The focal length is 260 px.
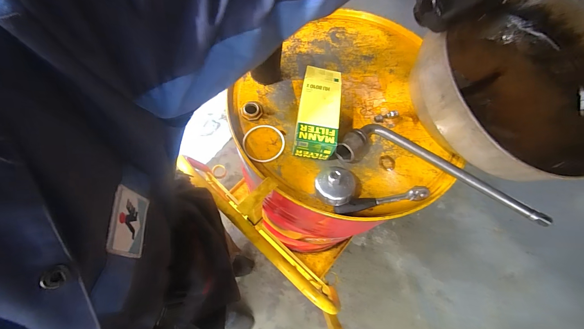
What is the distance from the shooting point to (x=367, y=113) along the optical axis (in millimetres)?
607

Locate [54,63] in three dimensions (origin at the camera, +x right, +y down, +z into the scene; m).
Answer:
(-0.154, -0.065, 0.167)

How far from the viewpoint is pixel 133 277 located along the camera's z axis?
262 mm

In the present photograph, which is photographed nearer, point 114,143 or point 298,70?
point 114,143

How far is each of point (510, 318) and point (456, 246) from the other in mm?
375

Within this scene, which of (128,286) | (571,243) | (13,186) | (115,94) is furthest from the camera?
(571,243)

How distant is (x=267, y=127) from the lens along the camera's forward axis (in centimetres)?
56.5

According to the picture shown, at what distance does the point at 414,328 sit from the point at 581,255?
3.273 feet

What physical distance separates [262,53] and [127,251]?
0.273m

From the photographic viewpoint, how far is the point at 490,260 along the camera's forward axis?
1393 mm

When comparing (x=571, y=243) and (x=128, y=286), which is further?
(x=571, y=243)

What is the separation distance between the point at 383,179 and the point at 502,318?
4.307ft

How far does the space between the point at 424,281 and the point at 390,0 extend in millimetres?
1943

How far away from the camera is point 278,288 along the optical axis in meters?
1.285

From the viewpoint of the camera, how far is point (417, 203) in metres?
0.522

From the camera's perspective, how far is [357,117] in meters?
0.605

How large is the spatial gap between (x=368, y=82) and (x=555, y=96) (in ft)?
1.334

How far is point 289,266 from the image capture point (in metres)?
0.589

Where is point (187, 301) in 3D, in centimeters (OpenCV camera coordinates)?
(-14.7, 19.2, 36.3)

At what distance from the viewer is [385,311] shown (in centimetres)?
131.3

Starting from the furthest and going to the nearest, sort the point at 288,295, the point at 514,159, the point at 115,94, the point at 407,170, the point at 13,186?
the point at 288,295, the point at 407,170, the point at 514,159, the point at 115,94, the point at 13,186

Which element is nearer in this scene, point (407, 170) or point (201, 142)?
point (407, 170)

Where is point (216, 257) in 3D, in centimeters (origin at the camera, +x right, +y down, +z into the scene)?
(-13.6, 16.7, 46.4)
